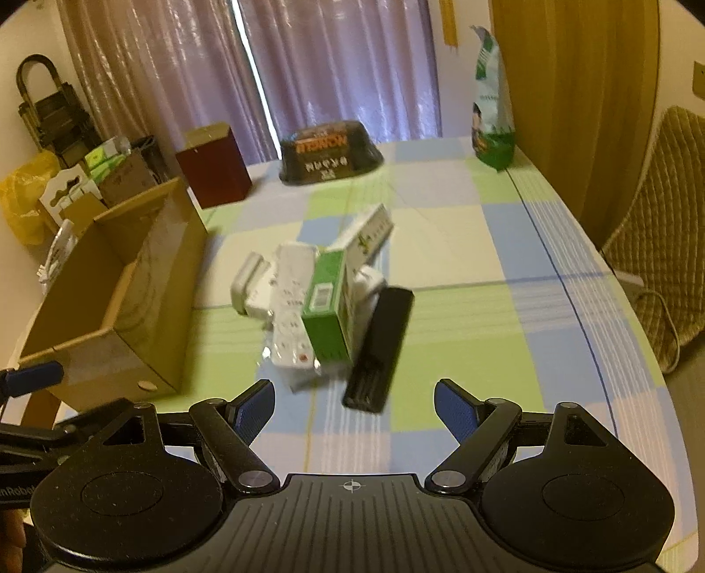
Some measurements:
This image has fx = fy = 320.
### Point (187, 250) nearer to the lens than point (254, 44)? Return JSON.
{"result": true}

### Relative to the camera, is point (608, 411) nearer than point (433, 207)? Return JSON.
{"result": true}

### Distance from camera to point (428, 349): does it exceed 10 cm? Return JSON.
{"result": true}

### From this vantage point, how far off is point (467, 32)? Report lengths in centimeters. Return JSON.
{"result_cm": 62.0}

